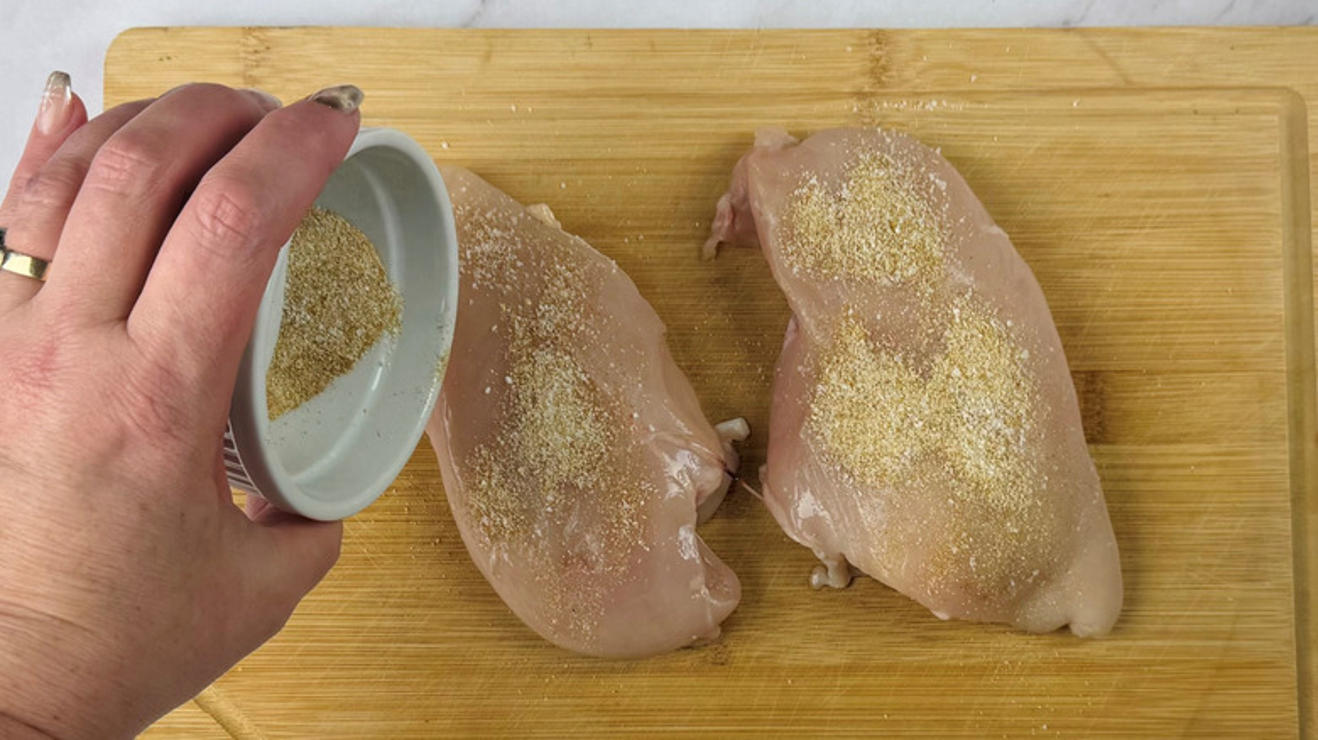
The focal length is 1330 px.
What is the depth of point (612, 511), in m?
0.39
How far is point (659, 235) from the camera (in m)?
0.43
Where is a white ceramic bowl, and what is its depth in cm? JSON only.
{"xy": [387, 379], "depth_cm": 36.6}
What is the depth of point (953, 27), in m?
0.43
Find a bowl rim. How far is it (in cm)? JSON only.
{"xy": [252, 374], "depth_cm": 29.0}
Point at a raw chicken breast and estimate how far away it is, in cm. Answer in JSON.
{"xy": [921, 387], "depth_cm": 39.4}
